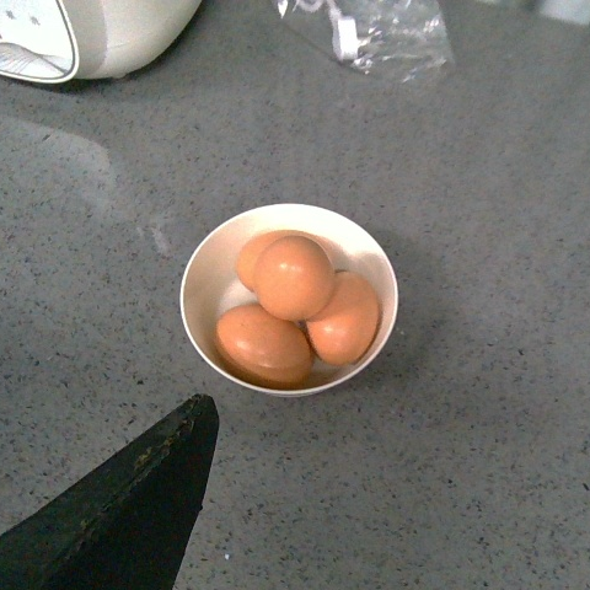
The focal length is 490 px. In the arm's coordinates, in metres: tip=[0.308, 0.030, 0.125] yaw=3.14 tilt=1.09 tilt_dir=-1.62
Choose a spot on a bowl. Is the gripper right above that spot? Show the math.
Bowl: at (202, 277)
Where the gripper would land: (347, 532)
Offset right in the image ≈ -0.091 m
Offset up in the image ≈ 0.126 m
Image right, in the arm's axes = (cos(yaw), sin(yaw)) = (cos(3.14), sin(3.14)) = (-1.000, 0.002)
Image up, in the arm's axes = (-sin(yaw), cos(yaw)) = (-0.002, -1.000)
Move = offset right × image right + offset up × image up = -0.091 × (-1.000, 0.002) + 0.126 × (-0.002, -1.000) = (0.091, -0.126) m
Goal = tip + move = (0.308, 0.030) + (0.091, -0.126) = (0.399, -0.096) m
Distance to move = √(0.091² + (-0.126)²) = 0.155 m
Lined up (within 0.02 m)? 0.155 ≥ 0.02, so no
